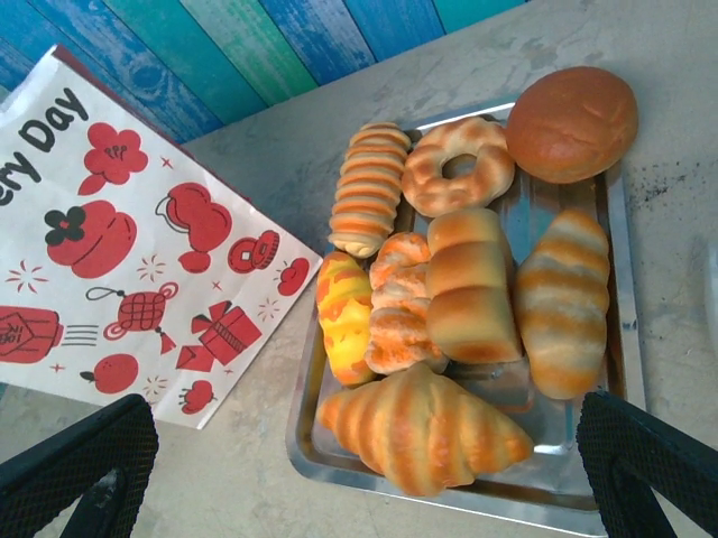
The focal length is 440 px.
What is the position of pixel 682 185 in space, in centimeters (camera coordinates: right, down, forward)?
(22.9, -5.7, 30.7)

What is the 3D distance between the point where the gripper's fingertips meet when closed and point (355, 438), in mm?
215

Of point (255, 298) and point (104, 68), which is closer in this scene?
point (255, 298)

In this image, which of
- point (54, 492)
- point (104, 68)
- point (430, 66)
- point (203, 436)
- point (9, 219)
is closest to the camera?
point (54, 492)

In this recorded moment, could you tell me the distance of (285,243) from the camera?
409 millimetres

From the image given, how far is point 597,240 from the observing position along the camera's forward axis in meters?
0.295

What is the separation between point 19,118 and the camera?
264 mm

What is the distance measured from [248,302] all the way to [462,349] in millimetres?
210

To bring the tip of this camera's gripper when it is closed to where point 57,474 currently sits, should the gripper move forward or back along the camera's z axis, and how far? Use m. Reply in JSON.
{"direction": "back", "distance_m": 0.028}

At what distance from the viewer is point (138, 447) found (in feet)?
0.295

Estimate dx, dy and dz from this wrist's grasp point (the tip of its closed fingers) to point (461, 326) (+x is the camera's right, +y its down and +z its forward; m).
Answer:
(0.061, 0.004, 0.172)

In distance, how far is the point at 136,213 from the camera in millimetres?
322

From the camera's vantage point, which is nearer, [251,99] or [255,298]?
[255,298]

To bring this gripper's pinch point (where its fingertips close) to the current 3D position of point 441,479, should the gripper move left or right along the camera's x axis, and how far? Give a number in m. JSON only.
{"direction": "right", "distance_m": 0.049}

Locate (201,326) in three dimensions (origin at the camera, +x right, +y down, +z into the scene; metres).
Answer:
(-0.140, 0.053, 0.389)

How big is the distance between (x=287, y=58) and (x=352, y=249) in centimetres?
34.1

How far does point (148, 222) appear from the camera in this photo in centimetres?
32.9

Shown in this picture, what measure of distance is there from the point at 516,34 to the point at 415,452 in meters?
0.428

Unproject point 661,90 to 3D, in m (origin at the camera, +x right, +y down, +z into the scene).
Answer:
(0.242, -0.141, 0.348)

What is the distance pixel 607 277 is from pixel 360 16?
16.80 inches

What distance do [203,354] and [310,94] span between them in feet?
1.278

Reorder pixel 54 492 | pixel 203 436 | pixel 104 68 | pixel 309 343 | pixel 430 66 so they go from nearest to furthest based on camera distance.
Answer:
pixel 54 492
pixel 309 343
pixel 203 436
pixel 430 66
pixel 104 68

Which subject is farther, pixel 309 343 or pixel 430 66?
pixel 430 66

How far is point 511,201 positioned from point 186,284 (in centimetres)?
28.1

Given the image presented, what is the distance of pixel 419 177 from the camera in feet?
1.313

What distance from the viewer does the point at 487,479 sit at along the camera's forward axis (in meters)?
0.287

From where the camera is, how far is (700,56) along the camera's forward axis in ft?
1.127
